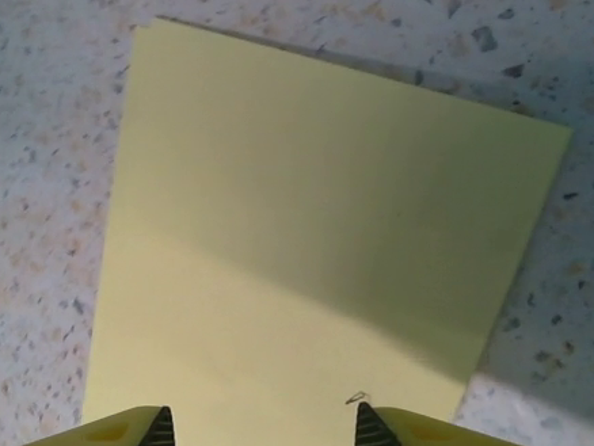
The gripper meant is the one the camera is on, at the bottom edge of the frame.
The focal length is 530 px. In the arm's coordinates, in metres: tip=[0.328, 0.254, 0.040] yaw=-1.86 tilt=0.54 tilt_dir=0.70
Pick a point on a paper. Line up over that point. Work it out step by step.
Paper: at (311, 258)
Where the gripper would land: (327, 366)
Offset right in the picture ≈ -0.003 m
Offset up in the picture ≈ 0.024 m
Picture right, in the arm's axes = (cos(yaw), sin(yaw)) = (cos(-1.86), sin(-1.86)) = (-0.285, -0.958)
Picture up, in the arm's axes = (-sin(yaw), cos(yaw)) = (0.958, -0.285)
Move = offset right · picture right + offset up · picture up = -0.003 · (-0.285, -0.958) + 0.024 · (0.958, -0.285) = (0.024, -0.004) m
New position = tip + move = (0.328, 0.254) + (0.024, -0.004) = (0.352, 0.250) m
Distance to move = √(0.024² + (-0.004)²) = 0.024 m
Lined up before the move (within 0.02 m)? 0.024 ≥ 0.02, so no
